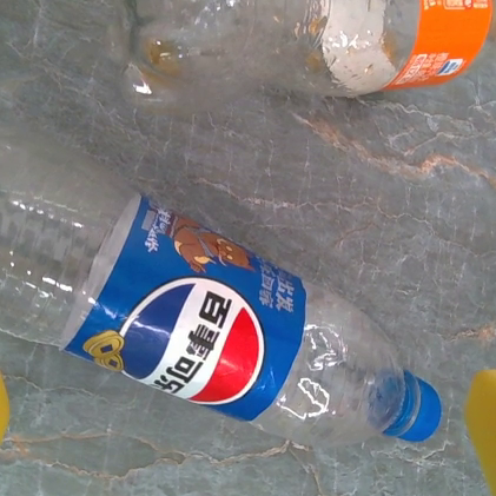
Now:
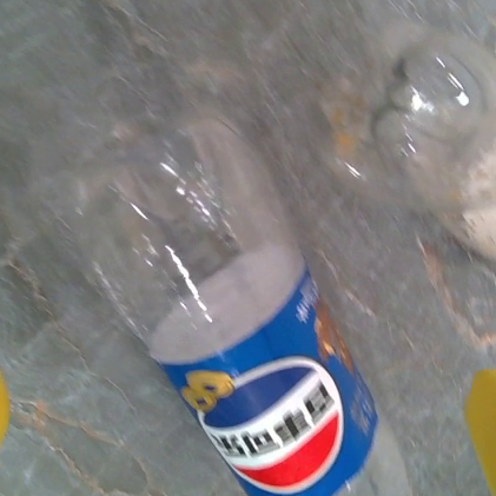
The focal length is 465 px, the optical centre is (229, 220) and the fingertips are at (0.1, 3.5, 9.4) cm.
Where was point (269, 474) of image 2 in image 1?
[211, 388]
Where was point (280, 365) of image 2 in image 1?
[152, 298]
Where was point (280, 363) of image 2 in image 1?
[151, 296]
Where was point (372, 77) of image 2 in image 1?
[119, 6]
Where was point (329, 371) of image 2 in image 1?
[212, 278]
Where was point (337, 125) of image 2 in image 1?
[126, 68]
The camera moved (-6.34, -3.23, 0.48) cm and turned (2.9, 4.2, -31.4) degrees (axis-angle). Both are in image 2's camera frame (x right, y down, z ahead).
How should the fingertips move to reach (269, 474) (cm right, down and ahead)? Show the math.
In image 1: (211, 388)
Lens distortion: small
Corrected for the turn = (211, 388) rotated by (-2.9, -4.2, 31.4) degrees = (83, 372)
Shift in x = 83 - 269 = -186 px
Pixels from centre = 83 - 229 = -146 px
Depth = (focal length × move right - pixels from centre × move ahead) / shift = (465 × (-6.34) - (-146) × 0.48) / (-186) = (-2948.1 - (-70.08)) / (-186) = -2878.02 / (-186) = 15.5 cm
Right of the camera = (x - centre x) × depth / focal length = (269 - 229) × 15.5 / 465 = 1.3 cm
Down from the camera = (y - centre y) × depth / focal length = (474 - 220) × 15.5 / 465 = 8.5 cm
Offset = (right, down, depth) - fingertips = (1.3, 8.5, 15.5) - (0.1, 3.5, 9.4) = (1.2, 5.0, 6.1) cm
Between the fingers? no
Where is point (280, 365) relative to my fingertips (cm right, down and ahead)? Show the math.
In image 1: (152, 298)
Lens distortion: small
Corrected for the turn = (152, 298) rotated by (-2.9, -4.2, 31.4) degrees = (81, 261)
Shift in x = 81 - 280 = -199 px
Pixels from centre = 81 - 229 = -148 px
Depth = (focal length × move right - pixels from centre × move ahead) / shift = (465 × (-6.34) - (-148) × 0.48) / (-199) = (-2948.1 - (-71.04)) / (-199) = -2877.06 / (-199) = 14.5 cm
Right of the camera = (x - centre x) × depth / focal length = (280 - 229) × 14.5 / 465 = 1.6 cm
Down from the camera = (y - centre y) × depth / focal length = (365 - 220) × 14.5 / 465 = 4.5 cm
Offset = (right, down, depth) - fingertips = (1.6, 4.5, 14.5) - (0.1, 3.5, 9.4) = (1.5, 1.0, 5.1) cm
Between the fingers? no
